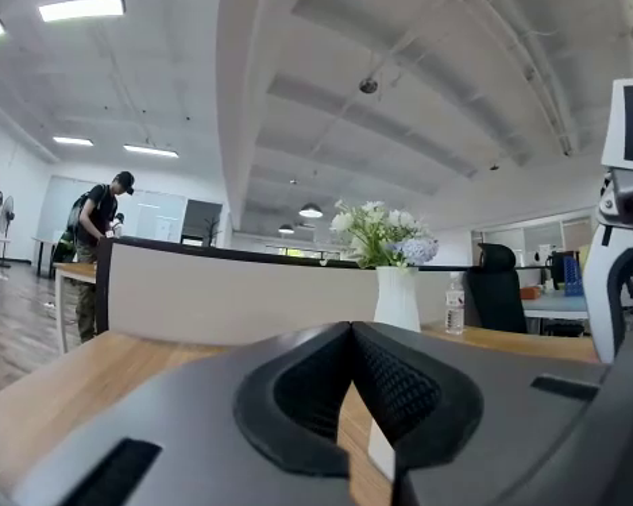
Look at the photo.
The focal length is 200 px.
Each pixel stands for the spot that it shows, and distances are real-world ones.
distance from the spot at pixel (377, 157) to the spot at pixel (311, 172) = 1.7 meters
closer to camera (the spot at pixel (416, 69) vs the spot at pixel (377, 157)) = the spot at pixel (416, 69)
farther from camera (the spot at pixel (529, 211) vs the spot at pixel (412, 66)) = the spot at pixel (529, 211)
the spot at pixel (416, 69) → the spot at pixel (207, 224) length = 4.9 meters
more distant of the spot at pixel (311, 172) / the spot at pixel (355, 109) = the spot at pixel (311, 172)
